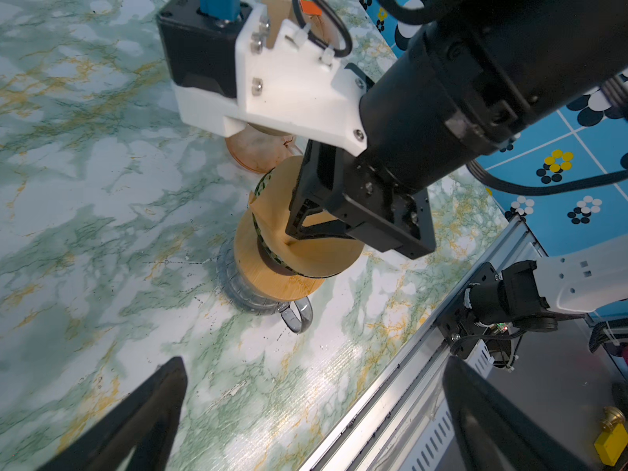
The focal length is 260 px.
- My fingers vs the brown paper coffee filter at pixel (316, 257): how far apart, left to right?
- right by 5 mm
- Along the gripper's pointing direction, how far is the fingertip plane from the brown paper coffee filter at pixel (316, 257)?
- 103 mm
